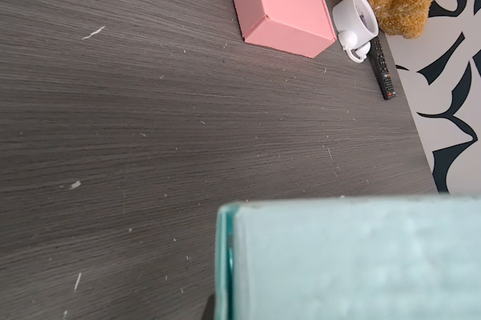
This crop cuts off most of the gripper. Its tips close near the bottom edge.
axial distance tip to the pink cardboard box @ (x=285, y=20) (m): 0.30
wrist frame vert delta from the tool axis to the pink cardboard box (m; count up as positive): 0.07
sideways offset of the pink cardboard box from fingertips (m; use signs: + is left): -0.07
